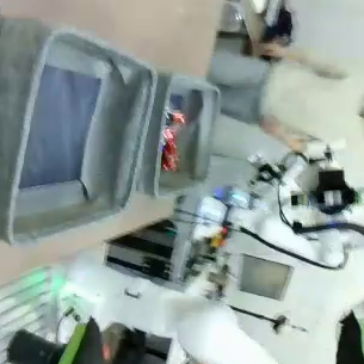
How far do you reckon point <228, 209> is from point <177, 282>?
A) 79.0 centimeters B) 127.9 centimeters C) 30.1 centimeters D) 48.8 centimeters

D

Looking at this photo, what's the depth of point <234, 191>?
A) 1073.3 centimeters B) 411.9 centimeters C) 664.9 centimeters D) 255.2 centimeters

D

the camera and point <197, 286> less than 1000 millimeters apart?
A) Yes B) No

B

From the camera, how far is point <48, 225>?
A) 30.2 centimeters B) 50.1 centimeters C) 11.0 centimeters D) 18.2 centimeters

B

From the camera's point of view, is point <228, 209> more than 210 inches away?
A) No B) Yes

A

